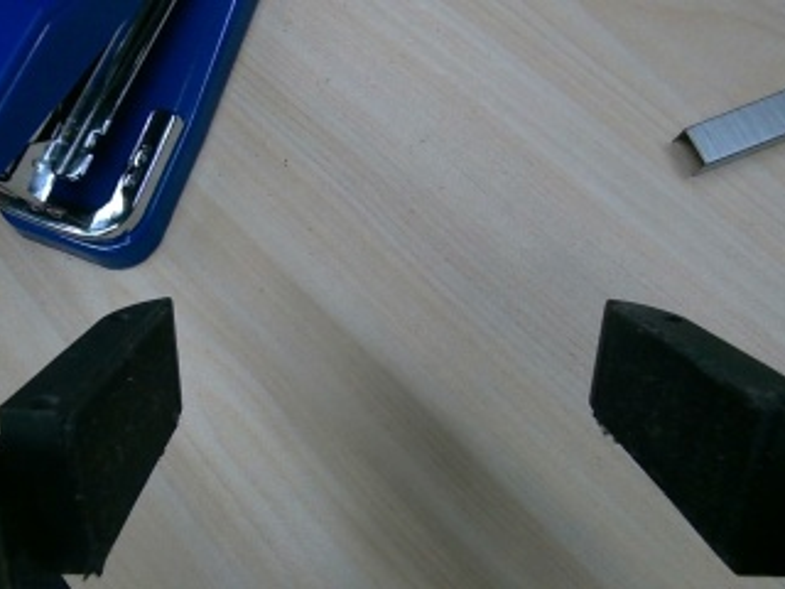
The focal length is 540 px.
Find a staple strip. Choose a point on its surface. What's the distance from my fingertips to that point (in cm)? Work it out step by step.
Where the fingertips would meet: at (382, 325), depth ~ 11.2 cm
Staple strip: at (751, 123), depth ~ 15.1 cm
Ahead = object depth - fingertip depth = 15.1 - 11.2 = 3.9 cm
Right of the fingertips ~ 10.8 cm
Down from the fingertips ~ -5.5 cm
Distance = sqrt(ahead**2 + right**2 + down**2) = sqrt(3.9**2 + 10.8**2 + (-5.5)**2) = 12.7 cm
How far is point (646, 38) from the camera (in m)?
0.169
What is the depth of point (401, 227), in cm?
16.4
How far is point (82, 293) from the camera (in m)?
0.172
